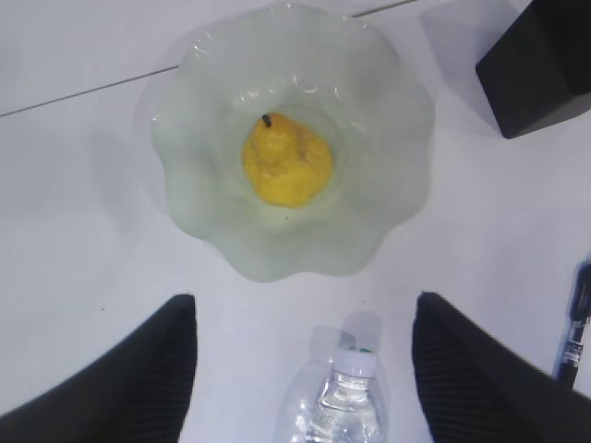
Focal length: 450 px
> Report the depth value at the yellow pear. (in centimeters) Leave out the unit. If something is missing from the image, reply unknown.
32.9
